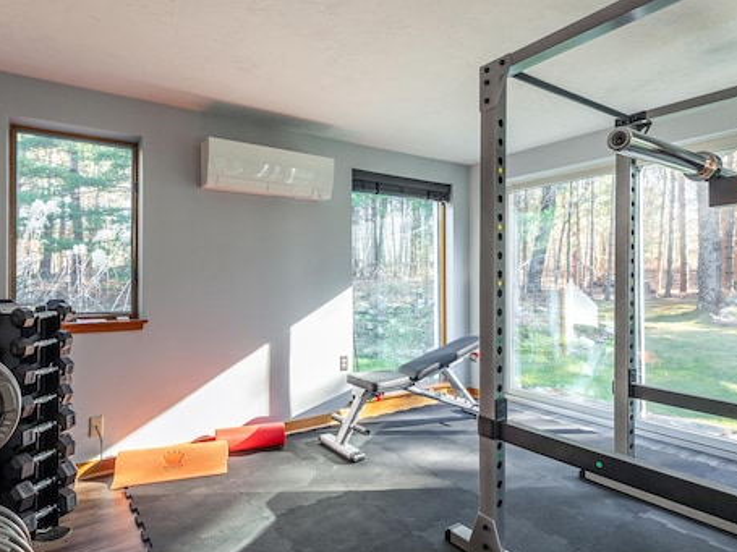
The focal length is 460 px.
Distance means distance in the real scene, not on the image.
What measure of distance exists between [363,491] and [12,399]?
171cm

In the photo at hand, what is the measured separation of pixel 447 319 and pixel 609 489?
210 cm

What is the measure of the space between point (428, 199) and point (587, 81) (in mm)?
1918

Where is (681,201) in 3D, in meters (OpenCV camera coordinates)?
(2.15, -0.51, 3.21)

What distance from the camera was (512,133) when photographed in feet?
11.8

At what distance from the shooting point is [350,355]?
379 centimetres

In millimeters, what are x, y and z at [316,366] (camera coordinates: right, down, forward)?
(-406, 700, 3568)

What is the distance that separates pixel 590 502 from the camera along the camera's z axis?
2.40 m

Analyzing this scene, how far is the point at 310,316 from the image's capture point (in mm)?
3542

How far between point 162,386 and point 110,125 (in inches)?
63.6

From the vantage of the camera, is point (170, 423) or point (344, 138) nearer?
point (170, 423)

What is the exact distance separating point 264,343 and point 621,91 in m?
2.80

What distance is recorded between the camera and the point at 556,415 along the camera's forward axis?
12.7ft

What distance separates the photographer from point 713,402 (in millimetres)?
2093

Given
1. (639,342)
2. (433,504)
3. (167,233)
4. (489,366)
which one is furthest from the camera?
(639,342)

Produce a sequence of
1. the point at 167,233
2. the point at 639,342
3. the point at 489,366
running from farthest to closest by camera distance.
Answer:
the point at 639,342, the point at 167,233, the point at 489,366

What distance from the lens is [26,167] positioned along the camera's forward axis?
8.43ft

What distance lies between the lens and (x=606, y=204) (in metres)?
3.69

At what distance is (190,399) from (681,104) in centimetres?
320

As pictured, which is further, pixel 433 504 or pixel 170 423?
pixel 170 423

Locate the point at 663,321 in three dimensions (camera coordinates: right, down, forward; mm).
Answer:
(2094, 322, 3332)

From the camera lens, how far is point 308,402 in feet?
11.5

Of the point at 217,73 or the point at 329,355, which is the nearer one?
the point at 217,73
